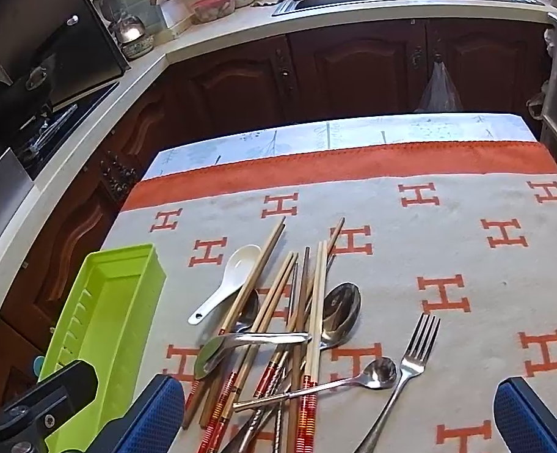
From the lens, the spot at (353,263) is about 0.39 meters away.
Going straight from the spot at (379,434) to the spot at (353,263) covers 0.18 meters.
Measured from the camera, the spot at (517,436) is 0.08 meters away.
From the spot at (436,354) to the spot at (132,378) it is 0.31 meters.
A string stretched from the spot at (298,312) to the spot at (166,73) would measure 0.91 meters.
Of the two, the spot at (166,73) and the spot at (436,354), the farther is the spot at (166,73).
